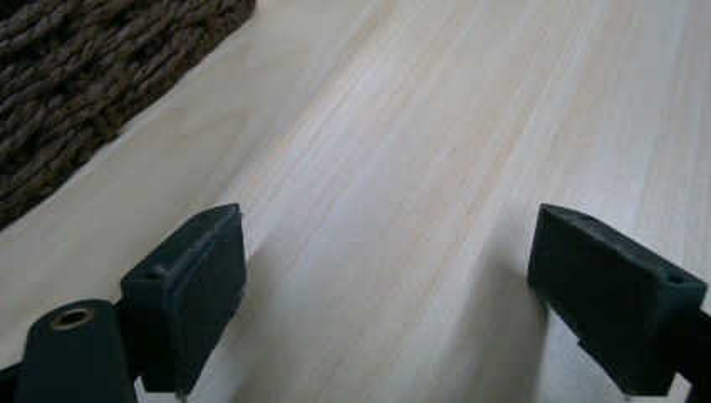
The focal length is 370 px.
(1) What distance is the surface at [280, 274] from the camera at, in meters? Round it.
Solution: From the lens, the surface at [280, 274] is about 0.10 metres away.
(2) Of the two, the surface at [404, 146] and the surface at [473, 296], which is closest to the camera?
Solution: For the surface at [404, 146] versus the surface at [473, 296], closer to the camera is the surface at [473, 296].
(3) how far between the surface at [404, 146] and the surface at [163, 113]
Report lengths in meters. Round it.
Solution: Between the surface at [404, 146] and the surface at [163, 113], the distance is 0.09 metres.
(4) Need to know the nearer one: the surface at [267, 222] or the surface at [249, 76].
Solution: In the comparison between the surface at [267, 222] and the surface at [249, 76], the closer to the camera is the surface at [267, 222].
(5) So how far away from us is the surface at [688, 31] in this picture, in meters? Round it.
Solution: The z-distance from the camera to the surface at [688, 31] is 0.15 metres.
(6) distance the surface at [688, 31] and the surface at [267, 222]
Report lengths in meters. Round it.
Solution: Taking depth into account, the surface at [688, 31] and the surface at [267, 222] are 0.18 metres apart.
(7) What is the depth value of the surface at [163, 113], in meters? Round it.
Solution: By my estimate, the surface at [163, 113] is 0.13 metres from the camera.
(8) Calculate the distance from the surface at [280, 274] to the surface at [473, 296]. Report lengths in meters. Round it.
Solution: Between the surface at [280, 274] and the surface at [473, 296], the distance is 0.05 metres.
